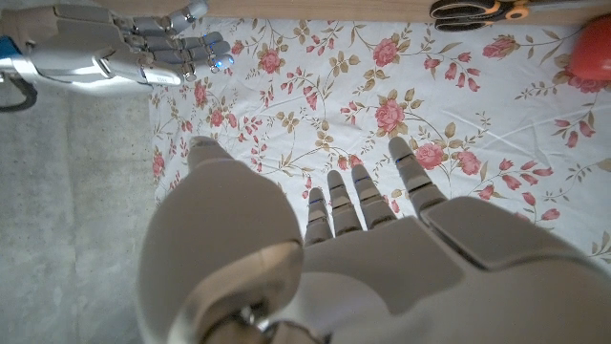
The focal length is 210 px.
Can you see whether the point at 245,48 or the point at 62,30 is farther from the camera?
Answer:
The point at 245,48.
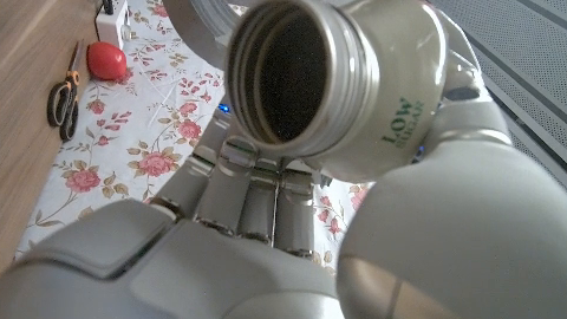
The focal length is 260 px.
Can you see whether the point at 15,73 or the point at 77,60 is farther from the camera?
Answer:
The point at 77,60.
